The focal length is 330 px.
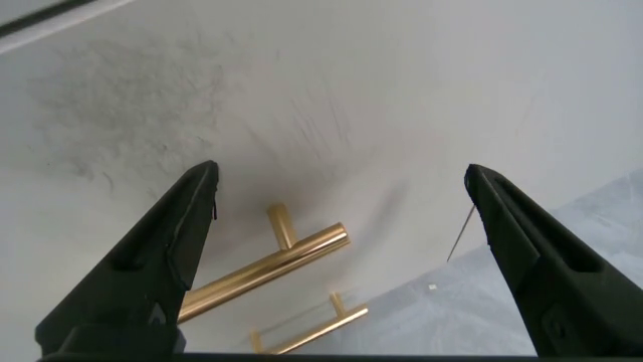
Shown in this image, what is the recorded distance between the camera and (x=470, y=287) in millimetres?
507

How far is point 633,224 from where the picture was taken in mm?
518

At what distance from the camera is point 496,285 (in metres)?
0.505

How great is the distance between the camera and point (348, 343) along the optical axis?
499 mm

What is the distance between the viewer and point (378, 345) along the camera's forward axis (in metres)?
0.497

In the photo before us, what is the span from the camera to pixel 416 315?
0.507m
